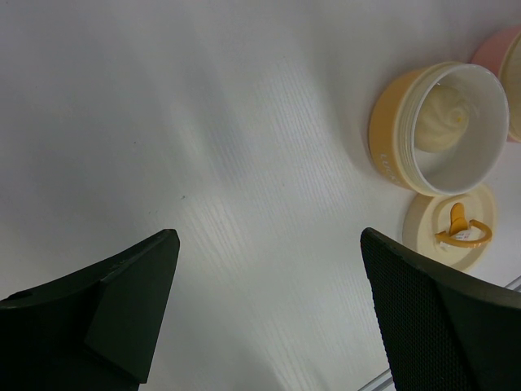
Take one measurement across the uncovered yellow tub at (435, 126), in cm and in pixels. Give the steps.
Physical span ≈ 10.8 cm
Edge pixels: (438, 64), (438, 195)
Span in the image = 195 − 64 = 131 px
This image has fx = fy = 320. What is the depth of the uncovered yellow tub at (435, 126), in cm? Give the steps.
Distance = focal length × physical span ÷ span in the image = 320 × 10.8 ÷ 131 = 26.4 cm
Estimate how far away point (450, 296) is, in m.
0.08
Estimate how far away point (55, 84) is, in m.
0.21
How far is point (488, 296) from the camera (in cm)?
7.3
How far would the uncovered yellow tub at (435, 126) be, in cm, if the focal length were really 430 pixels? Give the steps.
Distance = focal length × physical span ÷ span in the image = 430 × 10.8 ÷ 131 = 35.5 cm
